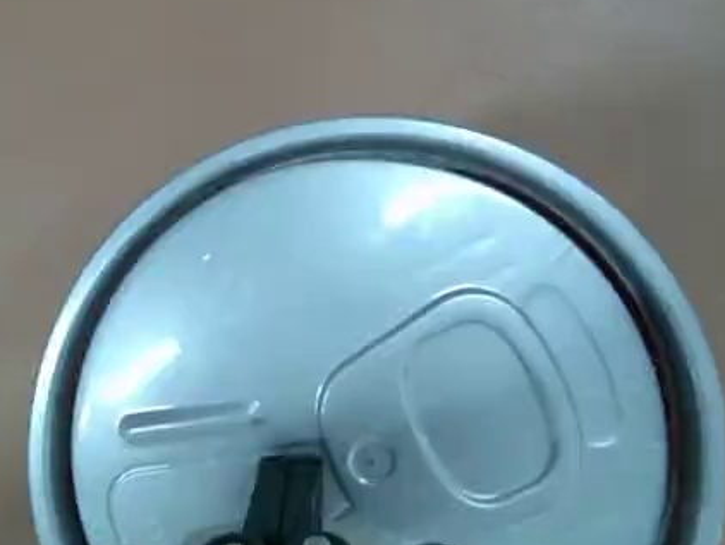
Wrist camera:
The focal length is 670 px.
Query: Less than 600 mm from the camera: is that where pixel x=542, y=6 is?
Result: yes
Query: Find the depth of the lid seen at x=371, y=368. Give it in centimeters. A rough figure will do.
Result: 15 cm
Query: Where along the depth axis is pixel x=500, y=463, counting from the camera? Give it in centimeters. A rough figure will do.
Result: 15 cm
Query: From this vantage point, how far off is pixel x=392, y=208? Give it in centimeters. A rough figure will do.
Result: 15 cm
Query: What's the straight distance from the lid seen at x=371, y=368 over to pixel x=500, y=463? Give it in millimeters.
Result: 36 mm
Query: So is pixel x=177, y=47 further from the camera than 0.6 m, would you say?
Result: no
